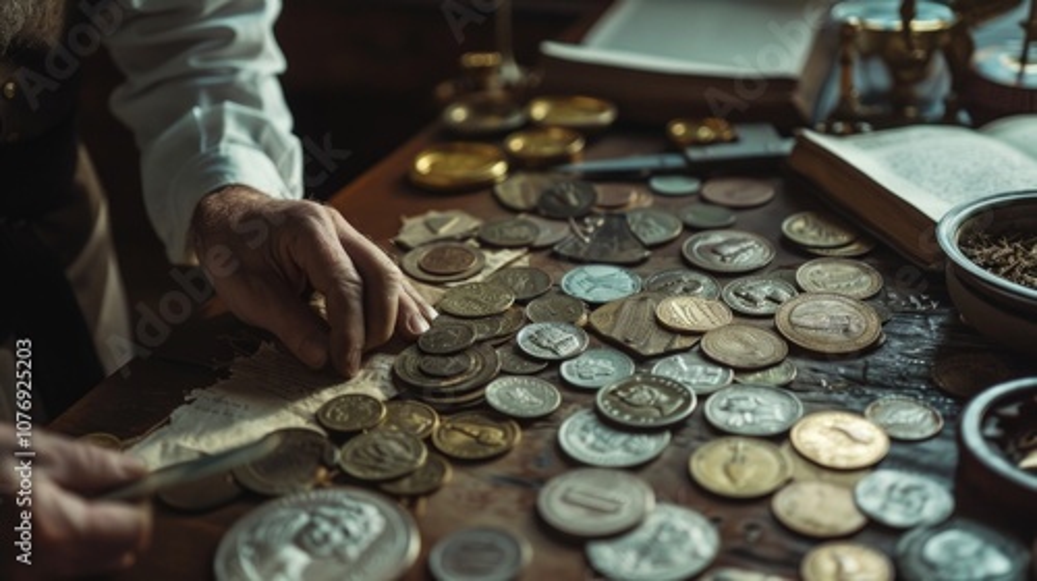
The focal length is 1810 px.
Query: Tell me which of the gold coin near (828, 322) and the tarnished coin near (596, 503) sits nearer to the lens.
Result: I'd say the tarnished coin.
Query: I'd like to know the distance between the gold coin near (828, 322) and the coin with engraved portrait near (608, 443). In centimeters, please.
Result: The distance is about 15.4 cm.
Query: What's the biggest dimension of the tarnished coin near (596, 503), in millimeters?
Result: My estimate is 51 mm.
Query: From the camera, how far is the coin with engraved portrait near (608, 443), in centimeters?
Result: It's roughly 83.2 cm from the lens.
